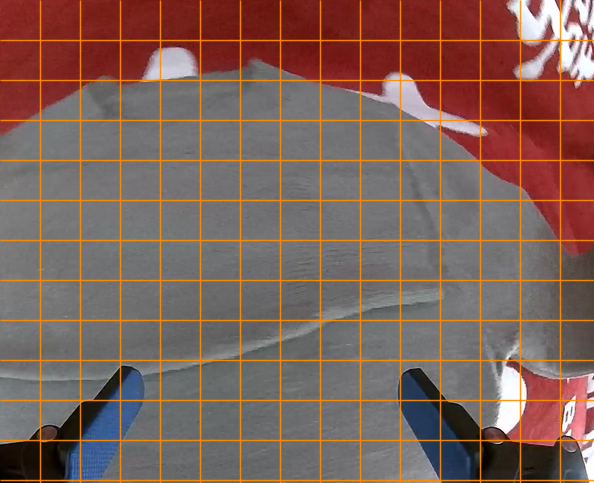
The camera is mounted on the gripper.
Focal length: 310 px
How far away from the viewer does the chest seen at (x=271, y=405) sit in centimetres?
12.9
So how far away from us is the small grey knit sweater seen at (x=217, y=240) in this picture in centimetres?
15.3
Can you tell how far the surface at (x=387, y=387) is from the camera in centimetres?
14.6
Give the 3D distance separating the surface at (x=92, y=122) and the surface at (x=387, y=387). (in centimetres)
25.1
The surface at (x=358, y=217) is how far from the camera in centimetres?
17.7
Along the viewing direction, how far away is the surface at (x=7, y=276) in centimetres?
11.4
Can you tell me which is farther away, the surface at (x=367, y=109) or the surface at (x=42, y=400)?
surface at (x=367, y=109)
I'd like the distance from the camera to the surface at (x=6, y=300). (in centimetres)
10.9
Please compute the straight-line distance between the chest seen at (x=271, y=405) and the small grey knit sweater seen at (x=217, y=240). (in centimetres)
8.7
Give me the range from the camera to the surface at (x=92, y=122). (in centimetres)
16.5
